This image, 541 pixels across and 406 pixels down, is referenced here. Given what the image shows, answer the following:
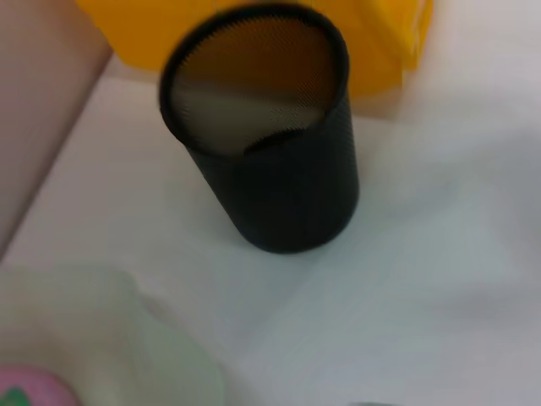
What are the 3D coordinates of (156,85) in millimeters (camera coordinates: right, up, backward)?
(-77, 85, -367)

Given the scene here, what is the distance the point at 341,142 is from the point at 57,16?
0.228 meters

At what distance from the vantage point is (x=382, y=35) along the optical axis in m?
0.254

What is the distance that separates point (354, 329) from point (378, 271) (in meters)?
0.033

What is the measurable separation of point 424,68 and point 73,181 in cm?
23.8

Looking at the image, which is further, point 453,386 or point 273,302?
point 273,302

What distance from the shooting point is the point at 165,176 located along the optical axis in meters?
0.330

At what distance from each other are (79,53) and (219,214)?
163 millimetres

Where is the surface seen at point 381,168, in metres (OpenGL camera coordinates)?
(0.068, 0.021, -0.299)

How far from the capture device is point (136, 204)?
32.5 centimetres

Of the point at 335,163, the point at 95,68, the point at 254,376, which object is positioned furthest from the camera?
the point at 95,68

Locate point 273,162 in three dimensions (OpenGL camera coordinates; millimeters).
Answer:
(3, 17, -204)

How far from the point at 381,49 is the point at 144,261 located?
6.98 inches

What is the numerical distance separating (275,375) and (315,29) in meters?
0.166

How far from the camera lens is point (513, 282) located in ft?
0.831

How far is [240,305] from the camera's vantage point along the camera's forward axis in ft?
0.917

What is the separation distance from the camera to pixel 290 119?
29.4 cm

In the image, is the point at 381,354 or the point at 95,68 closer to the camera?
the point at 381,354

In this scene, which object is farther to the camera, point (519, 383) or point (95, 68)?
point (95, 68)

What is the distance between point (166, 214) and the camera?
317mm

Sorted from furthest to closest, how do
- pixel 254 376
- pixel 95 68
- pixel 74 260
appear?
pixel 95 68 → pixel 74 260 → pixel 254 376

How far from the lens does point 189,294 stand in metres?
0.289

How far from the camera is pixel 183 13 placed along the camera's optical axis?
0.294 metres
